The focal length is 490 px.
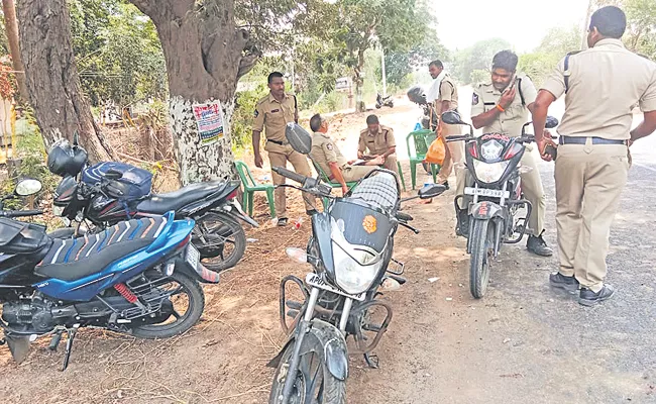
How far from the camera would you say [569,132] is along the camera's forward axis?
138 inches

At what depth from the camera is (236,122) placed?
1099 centimetres

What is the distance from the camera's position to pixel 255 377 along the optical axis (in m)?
2.86

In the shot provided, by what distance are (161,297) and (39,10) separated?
3.59 metres

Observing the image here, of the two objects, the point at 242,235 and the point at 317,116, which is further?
the point at 317,116

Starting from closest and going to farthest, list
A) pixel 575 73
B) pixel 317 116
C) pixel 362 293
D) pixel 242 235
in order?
pixel 362 293, pixel 575 73, pixel 242 235, pixel 317 116

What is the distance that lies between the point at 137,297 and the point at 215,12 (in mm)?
2826

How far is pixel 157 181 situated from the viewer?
280 inches

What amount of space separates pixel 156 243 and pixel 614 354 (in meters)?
2.83

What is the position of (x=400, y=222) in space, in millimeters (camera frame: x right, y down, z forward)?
(392, 112, 2645)

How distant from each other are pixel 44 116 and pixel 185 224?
3.01 m

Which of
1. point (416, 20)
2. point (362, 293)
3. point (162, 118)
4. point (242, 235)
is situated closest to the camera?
point (362, 293)

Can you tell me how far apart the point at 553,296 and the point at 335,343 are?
2.21 metres

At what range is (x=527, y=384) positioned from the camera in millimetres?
2639

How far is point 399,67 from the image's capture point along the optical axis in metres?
35.7

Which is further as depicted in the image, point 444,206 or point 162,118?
point 162,118

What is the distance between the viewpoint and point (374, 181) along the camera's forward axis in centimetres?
296

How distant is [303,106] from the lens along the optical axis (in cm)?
2283

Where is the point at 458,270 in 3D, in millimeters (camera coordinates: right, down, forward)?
(1137, 593, 4234)

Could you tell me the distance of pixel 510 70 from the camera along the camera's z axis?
407 cm

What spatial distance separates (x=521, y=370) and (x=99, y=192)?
10.8 ft

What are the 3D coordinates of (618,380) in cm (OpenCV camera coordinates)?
(156, 96, 262)

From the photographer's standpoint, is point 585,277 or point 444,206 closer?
point 585,277
